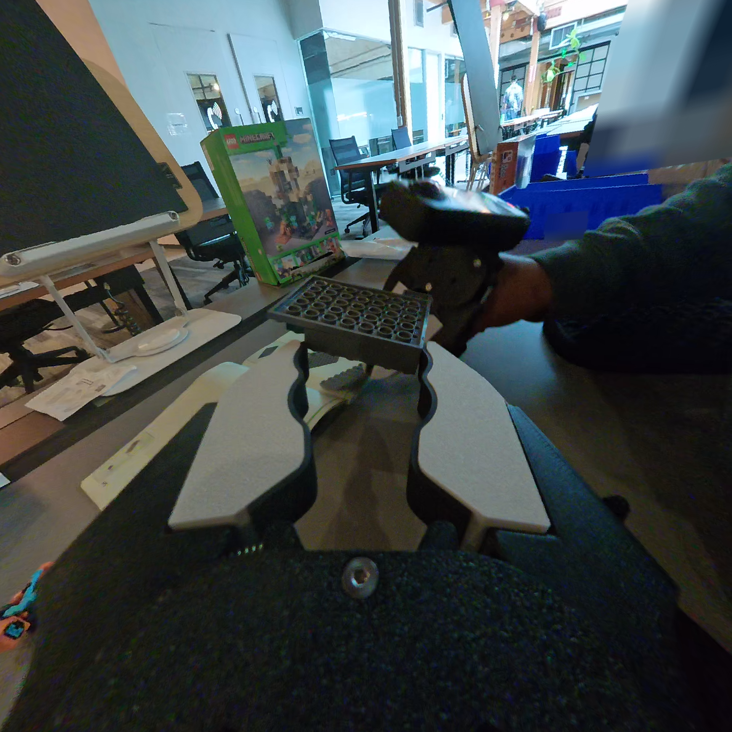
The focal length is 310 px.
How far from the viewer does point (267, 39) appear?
4798 mm

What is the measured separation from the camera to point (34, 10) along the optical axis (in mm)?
388

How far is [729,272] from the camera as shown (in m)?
0.24

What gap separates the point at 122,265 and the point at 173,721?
1.81m

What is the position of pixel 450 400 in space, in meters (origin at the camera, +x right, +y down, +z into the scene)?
(0.026, 0.010, 0.093)

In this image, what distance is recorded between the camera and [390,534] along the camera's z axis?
206 millimetres

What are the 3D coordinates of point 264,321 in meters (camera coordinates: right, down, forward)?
(-0.170, -0.074, 0.512)

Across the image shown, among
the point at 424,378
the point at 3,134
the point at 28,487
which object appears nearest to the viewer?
the point at 424,378

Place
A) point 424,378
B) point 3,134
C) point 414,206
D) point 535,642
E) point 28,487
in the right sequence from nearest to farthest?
point 535,642, point 424,378, point 414,206, point 28,487, point 3,134

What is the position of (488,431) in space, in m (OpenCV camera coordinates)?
(0.033, 0.018, 0.083)

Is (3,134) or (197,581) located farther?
(3,134)

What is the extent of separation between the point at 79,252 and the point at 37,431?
0.22 meters

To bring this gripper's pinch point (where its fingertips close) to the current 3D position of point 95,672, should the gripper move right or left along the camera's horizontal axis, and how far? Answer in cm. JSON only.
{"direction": "left", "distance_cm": 3.3}

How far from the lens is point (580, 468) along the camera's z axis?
22.3 cm

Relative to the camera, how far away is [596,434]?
24.3cm

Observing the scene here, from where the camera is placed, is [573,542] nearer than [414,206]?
Yes

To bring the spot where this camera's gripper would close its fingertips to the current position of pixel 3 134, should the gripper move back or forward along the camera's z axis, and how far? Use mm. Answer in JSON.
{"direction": "forward", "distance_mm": 202}

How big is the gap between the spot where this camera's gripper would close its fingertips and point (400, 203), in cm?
9.6

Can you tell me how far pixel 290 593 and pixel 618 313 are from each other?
42.2 cm

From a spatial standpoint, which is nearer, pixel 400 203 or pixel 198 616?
pixel 198 616

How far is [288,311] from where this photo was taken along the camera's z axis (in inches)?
5.06

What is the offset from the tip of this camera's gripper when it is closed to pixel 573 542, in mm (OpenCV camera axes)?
(41, 43, -85)

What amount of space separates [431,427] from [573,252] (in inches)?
11.13

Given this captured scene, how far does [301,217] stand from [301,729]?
2.292 feet

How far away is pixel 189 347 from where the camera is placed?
1.555ft

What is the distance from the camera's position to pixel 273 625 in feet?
0.14

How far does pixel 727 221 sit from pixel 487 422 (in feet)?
1.02
